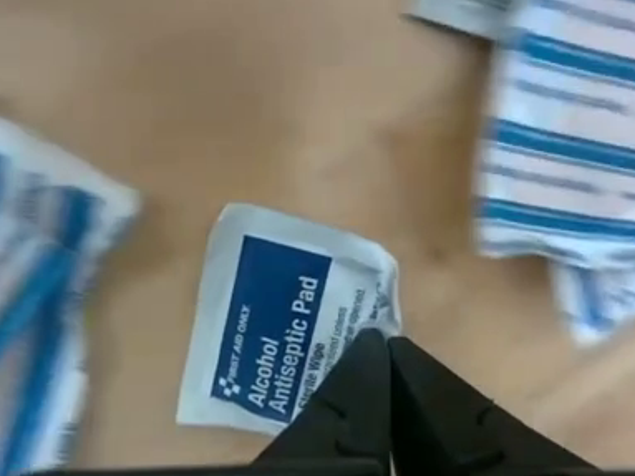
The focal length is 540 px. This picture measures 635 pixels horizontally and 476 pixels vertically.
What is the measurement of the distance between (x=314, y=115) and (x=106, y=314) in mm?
60

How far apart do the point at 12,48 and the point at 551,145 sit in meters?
0.107

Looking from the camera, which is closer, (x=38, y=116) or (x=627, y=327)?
(x=38, y=116)

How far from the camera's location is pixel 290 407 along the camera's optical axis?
4.56 inches

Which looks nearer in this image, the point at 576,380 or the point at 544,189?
the point at 544,189

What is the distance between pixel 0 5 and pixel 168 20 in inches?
1.14

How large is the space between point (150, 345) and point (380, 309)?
5.0cm

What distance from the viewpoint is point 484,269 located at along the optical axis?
0.411ft

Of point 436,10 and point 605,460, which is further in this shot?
point 605,460

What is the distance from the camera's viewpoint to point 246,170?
0.113 metres

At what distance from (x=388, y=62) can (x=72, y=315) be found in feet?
0.272

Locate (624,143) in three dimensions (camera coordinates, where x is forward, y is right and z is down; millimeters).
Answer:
(115, 67, -21)

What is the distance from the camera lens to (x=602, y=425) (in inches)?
5.46

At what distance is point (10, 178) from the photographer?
0.336 feet

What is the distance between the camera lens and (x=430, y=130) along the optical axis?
11.8cm

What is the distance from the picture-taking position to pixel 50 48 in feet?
0.339

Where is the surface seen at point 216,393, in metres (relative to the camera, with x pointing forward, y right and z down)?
(0.118, -0.022, 0.034)

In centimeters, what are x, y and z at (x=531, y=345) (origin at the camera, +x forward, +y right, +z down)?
(13.1, 5.4, 2.7)

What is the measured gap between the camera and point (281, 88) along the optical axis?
0.365ft

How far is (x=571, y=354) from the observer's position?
0.437ft

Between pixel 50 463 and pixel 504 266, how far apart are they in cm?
10.9
